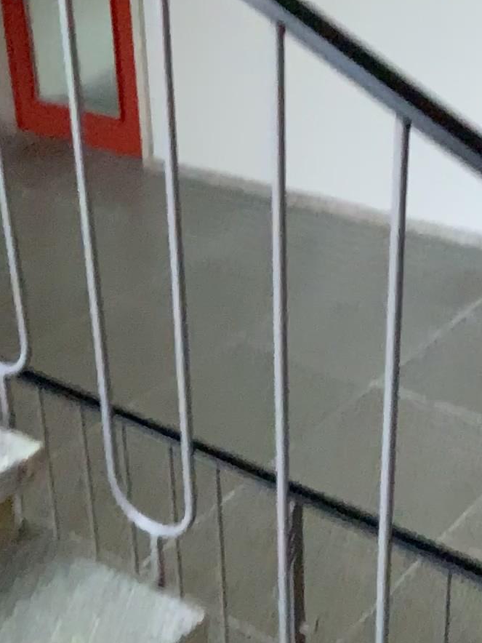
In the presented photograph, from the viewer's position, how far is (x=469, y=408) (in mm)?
4402

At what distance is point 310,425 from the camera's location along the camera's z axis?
4247 millimetres

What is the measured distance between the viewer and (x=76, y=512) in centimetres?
338

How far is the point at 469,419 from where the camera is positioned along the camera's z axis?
14.2ft

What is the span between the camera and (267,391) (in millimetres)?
1338
